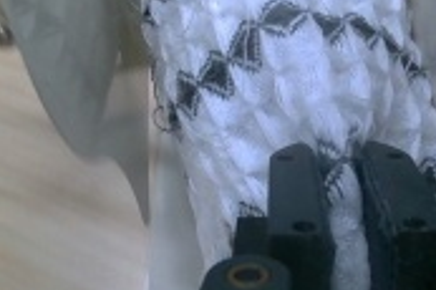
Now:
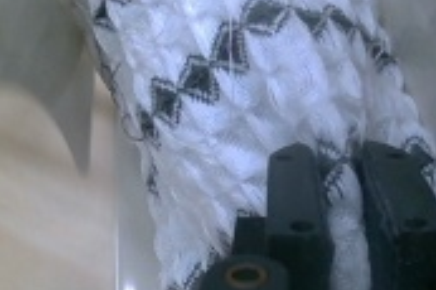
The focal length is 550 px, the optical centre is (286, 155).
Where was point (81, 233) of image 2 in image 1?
[143, 283]
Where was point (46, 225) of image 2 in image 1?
[110, 277]
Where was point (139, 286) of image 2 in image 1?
out of view
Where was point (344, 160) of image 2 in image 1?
moved
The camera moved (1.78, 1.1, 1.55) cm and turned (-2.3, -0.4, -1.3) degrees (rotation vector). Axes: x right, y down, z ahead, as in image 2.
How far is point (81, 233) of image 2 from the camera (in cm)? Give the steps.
Same point in image 1: (143, 283)
Lens distortion: small
Without the rotation = (143, 283) rotated by (2.3, 0.4, 1.3) degrees = (146, 257)
Parallax in x = 146 - 81 = 65 px
Pixels from centre = 146 - 286 = -140 px
Depth = (focal length × move right - pixels from centre × move ahead) / parallax = (550 × 1.78 - (-140) × 1.55) / 65 = (979 - (-217)) / 65 = 1196 / 65 = 18.4 cm
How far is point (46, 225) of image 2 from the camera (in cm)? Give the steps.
Same point in image 1: (110, 277)
Lens distortion: small
Without the rotation = (110, 277) rotated by (2.3, 0.4, 1.3) degrees = (113, 250)
Parallax in x = 113 - 46 = 67 px
Pixels from centre = 113 - 286 = -173 px
Depth = (focal length × move right - pixels from centre × move ahead) / parallax = (550 × 1.78 - (-173) × 1.55) / 67 = (979 - (-268.15)) / 67 = 1247.15 / 67 = 18.6 cm
